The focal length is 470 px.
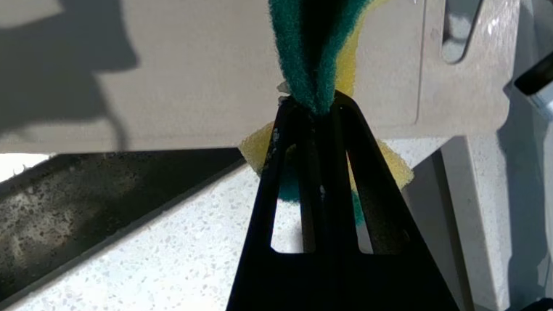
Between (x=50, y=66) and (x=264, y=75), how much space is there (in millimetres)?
122

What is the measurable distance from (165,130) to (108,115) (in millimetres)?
34

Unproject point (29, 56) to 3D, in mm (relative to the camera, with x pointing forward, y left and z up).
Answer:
(258, 137, 55)

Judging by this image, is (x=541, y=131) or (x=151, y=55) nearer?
(x=151, y=55)

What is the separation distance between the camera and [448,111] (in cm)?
30.6

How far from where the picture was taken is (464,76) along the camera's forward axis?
297 mm

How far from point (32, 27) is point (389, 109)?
21.5 centimetres

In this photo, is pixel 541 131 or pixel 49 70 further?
pixel 541 131

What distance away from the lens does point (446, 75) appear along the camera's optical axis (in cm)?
29.7

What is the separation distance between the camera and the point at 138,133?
0.285 metres

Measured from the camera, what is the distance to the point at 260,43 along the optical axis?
0.281 metres

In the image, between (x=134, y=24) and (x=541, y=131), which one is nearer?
(x=134, y=24)

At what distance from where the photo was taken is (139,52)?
268 mm

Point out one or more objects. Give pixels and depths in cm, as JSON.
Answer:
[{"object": "board", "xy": [100, 6], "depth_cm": 25.5}]

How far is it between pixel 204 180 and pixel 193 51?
116 millimetres

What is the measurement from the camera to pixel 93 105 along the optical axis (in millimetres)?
275

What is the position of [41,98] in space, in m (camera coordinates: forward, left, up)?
(0.268, 0.134, 0.033)

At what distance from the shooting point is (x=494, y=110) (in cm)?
30.9
